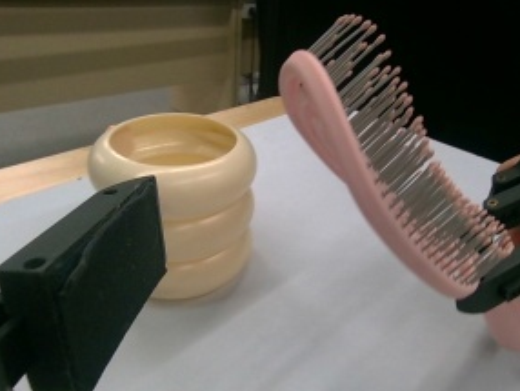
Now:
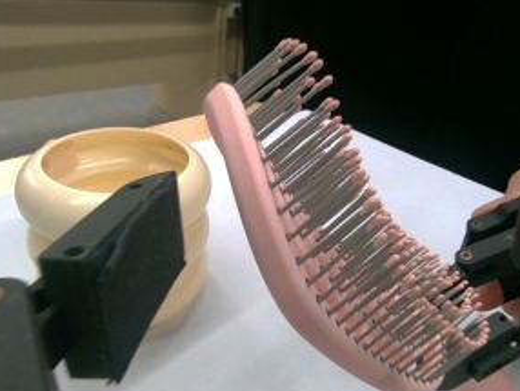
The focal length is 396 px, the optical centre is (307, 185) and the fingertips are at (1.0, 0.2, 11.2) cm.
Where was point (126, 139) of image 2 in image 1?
[176, 124]
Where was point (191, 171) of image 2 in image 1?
[241, 150]
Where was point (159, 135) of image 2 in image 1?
[207, 120]
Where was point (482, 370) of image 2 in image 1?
[510, 290]
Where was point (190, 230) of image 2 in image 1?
[229, 209]
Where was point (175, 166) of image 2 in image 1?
[219, 149]
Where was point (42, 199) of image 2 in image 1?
[115, 173]
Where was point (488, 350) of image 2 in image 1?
[515, 274]
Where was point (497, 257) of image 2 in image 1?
out of view
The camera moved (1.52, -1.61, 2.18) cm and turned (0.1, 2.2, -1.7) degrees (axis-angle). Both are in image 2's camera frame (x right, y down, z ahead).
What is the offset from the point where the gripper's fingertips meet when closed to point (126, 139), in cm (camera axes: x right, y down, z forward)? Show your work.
In image 1: (176, 124)
Lens distortion: small
Without the rotation = (176, 124) rotated by (-0.1, -2.2, 1.7) degrees = (161, 120)
Shift in x = 161 − 126 = 35 px
Pixels from centre = 161 − 307 = -146 px
Depth = (focal length × move right − pixels from centre × move ahead) ÷ shift = (396 × 1.52 − (-146) × 2.18) ÷ 35 = (601.92 − (-318.28)) ÷ 35 = 920.2 ÷ 35 = 26.3 cm
Right of the camera = (x − centre x) × depth ÷ focal length = (126 − 307) × 26.3 ÷ 396 = -12.0 cm
Down from the camera = (y − centre y) × depth ÷ focal length = (139 − 185) × 26.3 ÷ 396 = -3.1 cm
From the fingertips = (right, down, depth) − fingertips = (-12.0, -3.1, 26.3) − (1.0, 0.2, 11.2) = (-13.0, -3.3, 15.1) cm
Would the fingertips close on that exact spot? no
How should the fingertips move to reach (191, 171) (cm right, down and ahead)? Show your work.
In image 1: (241, 150)
Lens distortion: small
Without the rotation = (241, 150) rotated by (-0.1, -2.2, 1.7) degrees = (226, 148)
Shift in x = 226 − 191 = 35 px
Pixels from centre = 226 − 307 = -81 px
Depth = (focal length × move right − pixels from centre × move ahead) ÷ shift = (396 × 1.52 − (-81) × 2.18) ÷ 35 = (601.92 − (-176.58)) ÷ 35 = 778.5 ÷ 35 = 22.2 cm
Right of the camera = (x − centre x) × depth ÷ focal length = (191 − 307) × 22.2 ÷ 396 = -6.5 cm
Down from the camera = (y − centre y) × depth ÷ focal length = (171 − 185) × 22.2 ÷ 396 = -0.8 cm
From the fingertips = (right, down, depth) − fingertips = (-6.5, -0.8, 22.2) − (1.0, 0.2, 11.2) = (-7.5, -1.0, 11.0) cm
Would the fingertips close on that exact spot? no
